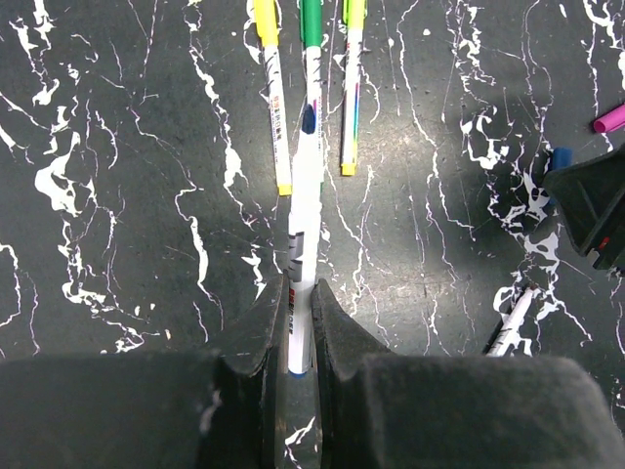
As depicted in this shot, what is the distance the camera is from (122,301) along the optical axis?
28.1 centimetres

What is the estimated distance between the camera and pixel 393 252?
288mm

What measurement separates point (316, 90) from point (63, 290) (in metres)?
0.233

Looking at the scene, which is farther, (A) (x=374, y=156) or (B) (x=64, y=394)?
(A) (x=374, y=156)

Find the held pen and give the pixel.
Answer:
[304, 225]

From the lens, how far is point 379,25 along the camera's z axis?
0.270m

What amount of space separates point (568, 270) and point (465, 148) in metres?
0.128

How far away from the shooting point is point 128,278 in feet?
0.918

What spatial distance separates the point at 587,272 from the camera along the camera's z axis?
0.298 meters

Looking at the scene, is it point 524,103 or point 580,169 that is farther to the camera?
point 524,103

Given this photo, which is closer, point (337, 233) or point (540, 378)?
point (540, 378)

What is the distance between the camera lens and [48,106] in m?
0.264

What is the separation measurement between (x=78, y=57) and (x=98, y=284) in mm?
160

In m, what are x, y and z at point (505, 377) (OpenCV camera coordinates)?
(0.017, 0.012, 0.033)

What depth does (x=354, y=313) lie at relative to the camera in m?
0.292

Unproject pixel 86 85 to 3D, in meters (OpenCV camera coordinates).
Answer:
(-0.152, -0.105, 0.263)

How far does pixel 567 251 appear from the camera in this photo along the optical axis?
0.970ft

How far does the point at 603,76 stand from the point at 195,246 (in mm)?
327

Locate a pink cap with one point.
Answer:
(610, 119)
